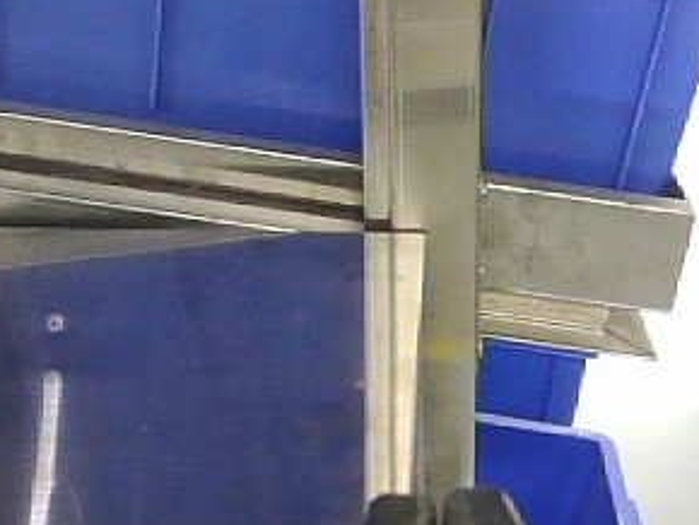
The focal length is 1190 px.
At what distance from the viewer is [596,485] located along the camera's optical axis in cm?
124.4

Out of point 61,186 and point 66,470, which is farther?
point 61,186

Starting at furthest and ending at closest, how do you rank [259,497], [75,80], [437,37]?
1. [75,80]
2. [437,37]
3. [259,497]

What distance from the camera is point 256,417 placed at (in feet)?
1.544

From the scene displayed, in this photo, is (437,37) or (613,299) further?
(613,299)

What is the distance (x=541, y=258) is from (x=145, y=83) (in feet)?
0.868

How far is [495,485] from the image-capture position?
1.282 m

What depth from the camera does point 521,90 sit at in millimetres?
730

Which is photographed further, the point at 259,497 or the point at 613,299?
the point at 613,299

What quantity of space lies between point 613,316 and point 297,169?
234mm

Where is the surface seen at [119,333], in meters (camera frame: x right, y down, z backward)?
(-0.103, 0.032, -0.544)

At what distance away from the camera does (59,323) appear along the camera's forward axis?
21.80 inches

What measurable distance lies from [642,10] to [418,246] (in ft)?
0.676

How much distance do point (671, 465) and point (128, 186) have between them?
4.660ft

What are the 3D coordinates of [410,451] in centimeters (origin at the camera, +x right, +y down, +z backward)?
(2.3, 7.2, -45.1)

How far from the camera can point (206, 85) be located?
74.1cm

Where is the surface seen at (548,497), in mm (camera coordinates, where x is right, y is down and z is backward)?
(216, 256, -1282)

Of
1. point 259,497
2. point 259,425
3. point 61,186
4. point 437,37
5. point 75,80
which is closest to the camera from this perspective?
point 259,497

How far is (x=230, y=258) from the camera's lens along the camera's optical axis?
62.0 cm

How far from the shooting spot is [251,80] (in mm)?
737

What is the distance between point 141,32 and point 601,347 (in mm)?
354

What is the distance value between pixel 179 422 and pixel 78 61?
0.345 m

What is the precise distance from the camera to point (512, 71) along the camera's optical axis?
72.5 cm
